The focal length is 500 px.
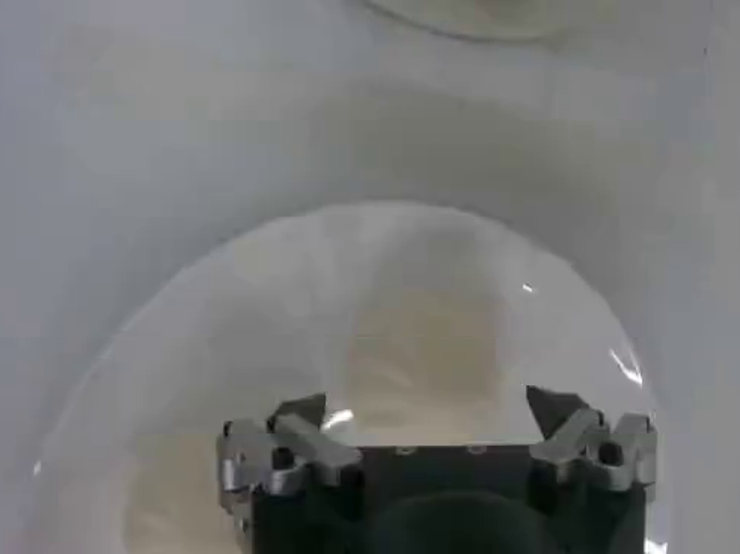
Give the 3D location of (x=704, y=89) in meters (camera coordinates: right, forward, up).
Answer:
(0.209, 0.296, 0.117)

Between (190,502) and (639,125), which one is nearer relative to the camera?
(190,502)

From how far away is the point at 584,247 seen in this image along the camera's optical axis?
0.27 metres

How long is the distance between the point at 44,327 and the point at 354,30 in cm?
19.5

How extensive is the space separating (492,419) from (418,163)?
0.450 feet

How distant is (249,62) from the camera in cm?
23.9

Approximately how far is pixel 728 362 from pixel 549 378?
0.13 m

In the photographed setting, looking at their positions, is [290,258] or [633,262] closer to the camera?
[290,258]

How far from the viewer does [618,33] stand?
284 millimetres

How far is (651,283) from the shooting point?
0.925 ft

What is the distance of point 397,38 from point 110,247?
169 mm

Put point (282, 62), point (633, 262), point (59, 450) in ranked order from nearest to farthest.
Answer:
point (59, 450)
point (282, 62)
point (633, 262)

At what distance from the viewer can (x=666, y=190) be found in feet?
0.94

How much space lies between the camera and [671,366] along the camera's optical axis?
0.28 metres

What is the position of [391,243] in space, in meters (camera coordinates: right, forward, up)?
(0.011, 0.240, 0.016)

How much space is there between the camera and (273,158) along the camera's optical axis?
9.45 inches

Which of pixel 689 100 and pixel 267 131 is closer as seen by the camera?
pixel 267 131

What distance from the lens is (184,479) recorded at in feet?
0.72

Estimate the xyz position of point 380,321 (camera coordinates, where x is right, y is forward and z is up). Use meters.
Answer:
(0.006, 0.242, -0.022)

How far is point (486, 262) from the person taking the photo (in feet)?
0.81

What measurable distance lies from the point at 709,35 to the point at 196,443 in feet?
1.23

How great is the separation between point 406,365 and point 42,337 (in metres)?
0.16

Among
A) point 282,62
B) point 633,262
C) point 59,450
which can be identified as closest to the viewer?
point 59,450
